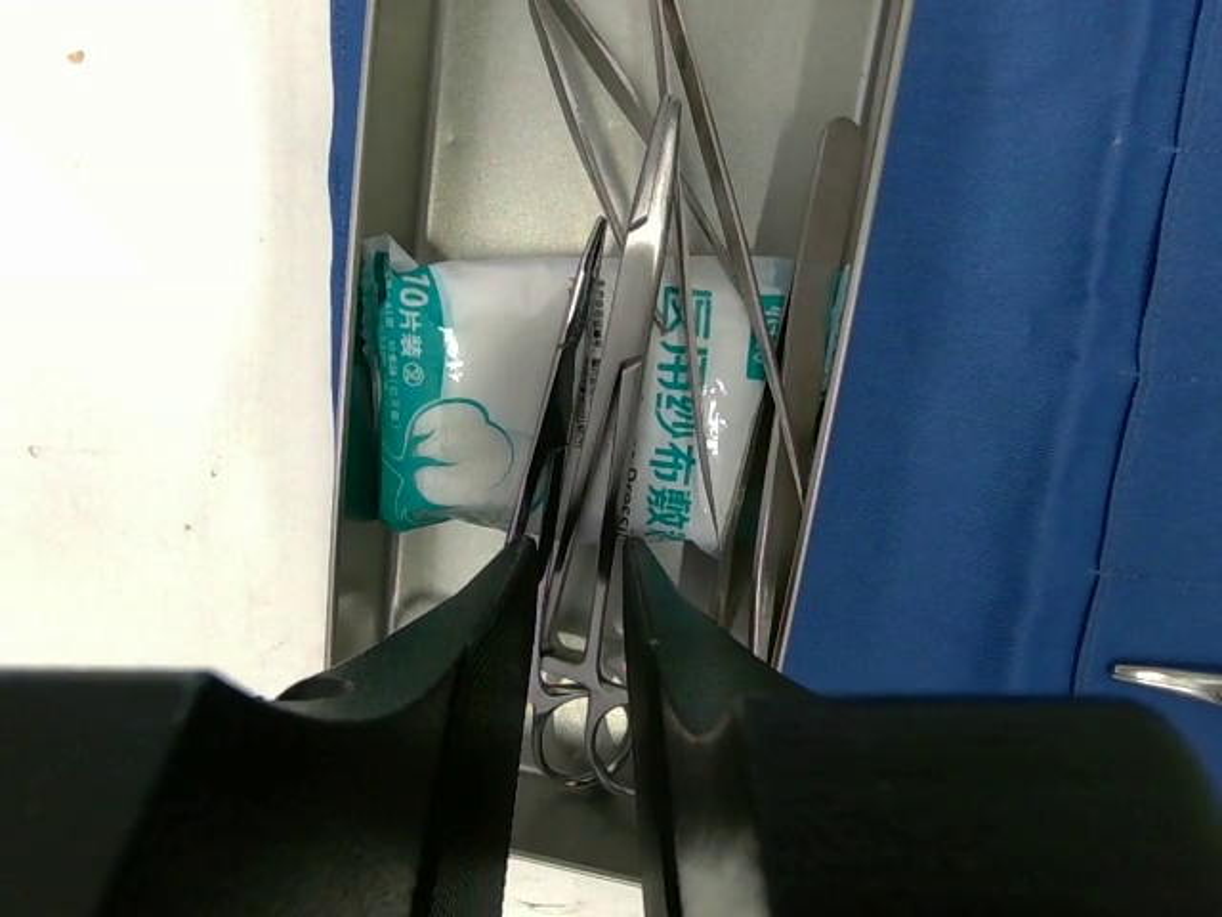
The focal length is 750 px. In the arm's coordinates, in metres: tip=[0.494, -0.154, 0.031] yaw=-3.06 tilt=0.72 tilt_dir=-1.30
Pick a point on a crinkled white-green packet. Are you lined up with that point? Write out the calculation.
Crinkled white-green packet: pixel (449, 423)
Going straight down, the gripper lands at: (578, 552)
Offset right in the image ~ -0.022 m
Offset up in the image ~ 0.026 m
Image right, in the arm's axes = (cos(yaw), sin(yaw)) = (cos(-3.06), sin(-3.06)) = (-0.997, -0.082)
Image up, in the arm's axes = (-sin(yaw), cos(yaw)) = (0.082, -0.997)
Move = offset right * image right + offset up * image up = -0.022 * (-0.997, -0.082) + 0.026 * (0.082, -0.997) = (0.024, -0.024) m
New position = tip + move = (0.494, -0.154) + (0.024, -0.024) = (0.518, -0.178) m
Distance to move = sqrt(0.024**2 + (-0.024)**2) = 0.034 m
Lined up (within 0.02 m)? 0.034 >= 0.02, so no
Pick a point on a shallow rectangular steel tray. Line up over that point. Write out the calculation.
Shallow rectangular steel tray: pixel (392, 155)
Going straight down, the gripper lands at: (578, 552)
Offset right in the image ~ -0.039 m
Offset up in the image ~ 0.077 m
Image right, in the arm's axes = (cos(yaw), sin(yaw)) = (cos(-3.06), sin(-3.06)) = (-0.997, -0.082)
Image up, in the arm's axes = (-sin(yaw), cos(yaw)) = (0.082, -0.997)
Move = offset right * image right + offset up * image up = -0.039 * (-0.997, -0.082) + 0.077 * (0.082, -0.997) = (0.045, -0.074) m
New position = tip + move = (0.494, -0.154) + (0.045, -0.074) = (0.539, -0.228) m
Distance to move = sqrt(0.045**2 + (-0.074)**2) = 0.087 m
Lined up already (within 0.02 m)? 0.087 >= 0.02, so no
